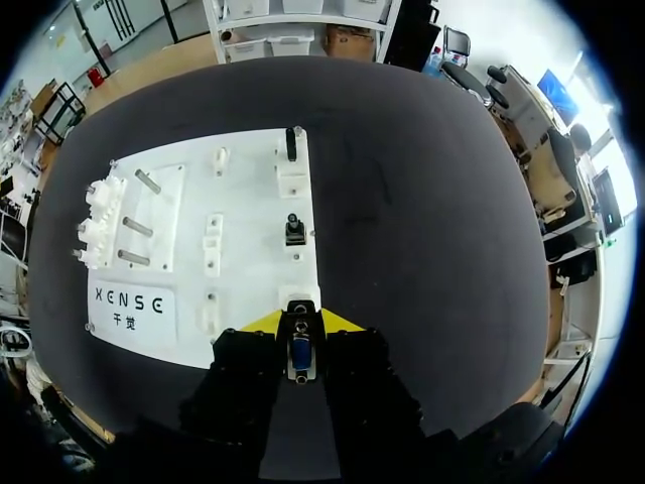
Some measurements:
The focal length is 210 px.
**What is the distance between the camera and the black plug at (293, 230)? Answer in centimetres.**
Around 16.6 cm

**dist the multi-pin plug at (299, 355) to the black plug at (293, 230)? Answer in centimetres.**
Around 9.9 cm

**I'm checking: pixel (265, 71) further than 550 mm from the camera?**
No

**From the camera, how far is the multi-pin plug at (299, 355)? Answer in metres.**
Around 0.087 m

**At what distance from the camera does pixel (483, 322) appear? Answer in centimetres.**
Around 18.2 cm

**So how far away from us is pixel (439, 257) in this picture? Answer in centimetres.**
Around 20.2 cm

